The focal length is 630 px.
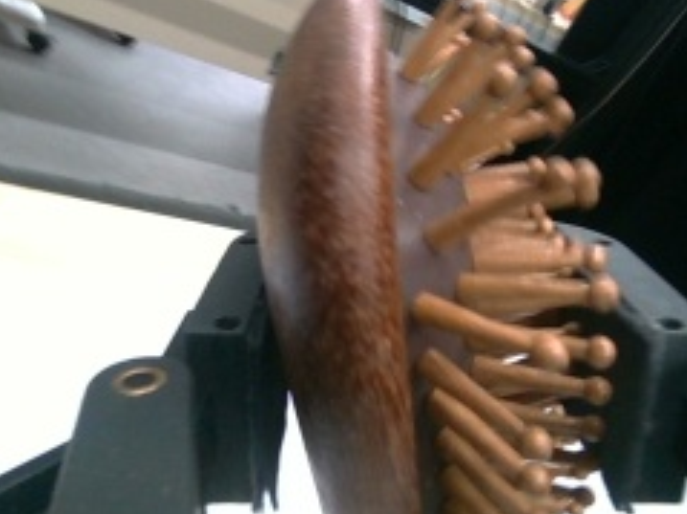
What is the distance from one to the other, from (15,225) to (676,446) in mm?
331

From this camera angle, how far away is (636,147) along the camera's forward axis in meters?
1.351

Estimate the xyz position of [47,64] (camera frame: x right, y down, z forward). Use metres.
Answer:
(-0.772, -0.504, 1.620)

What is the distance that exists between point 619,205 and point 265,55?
88.5cm

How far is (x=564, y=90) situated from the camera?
4.231 feet

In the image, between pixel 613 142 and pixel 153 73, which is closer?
pixel 613 142

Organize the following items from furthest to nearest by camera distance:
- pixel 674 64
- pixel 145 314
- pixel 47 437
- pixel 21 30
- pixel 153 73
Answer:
pixel 153 73, pixel 21 30, pixel 674 64, pixel 145 314, pixel 47 437

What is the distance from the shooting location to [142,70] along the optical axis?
6.087 ft

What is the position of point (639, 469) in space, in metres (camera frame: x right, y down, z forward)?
(0.038, 0.027, 0.080)

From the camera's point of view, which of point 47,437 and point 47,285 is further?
point 47,285

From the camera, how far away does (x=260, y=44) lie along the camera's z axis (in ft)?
4.438

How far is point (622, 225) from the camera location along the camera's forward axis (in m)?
1.438

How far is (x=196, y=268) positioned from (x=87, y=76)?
1527 millimetres

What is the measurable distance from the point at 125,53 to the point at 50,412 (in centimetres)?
185.8

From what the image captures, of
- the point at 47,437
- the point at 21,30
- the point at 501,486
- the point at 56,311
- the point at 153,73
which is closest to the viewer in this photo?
the point at 501,486

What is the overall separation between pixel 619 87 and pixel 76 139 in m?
1.193

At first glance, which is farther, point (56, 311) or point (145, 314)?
point (145, 314)

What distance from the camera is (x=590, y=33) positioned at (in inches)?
48.43

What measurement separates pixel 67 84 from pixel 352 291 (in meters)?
1.744

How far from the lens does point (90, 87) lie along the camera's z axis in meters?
1.644

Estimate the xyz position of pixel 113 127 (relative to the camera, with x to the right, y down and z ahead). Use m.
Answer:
(-0.571, -0.323, 1.548)

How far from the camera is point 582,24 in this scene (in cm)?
122.1

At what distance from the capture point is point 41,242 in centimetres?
32.4
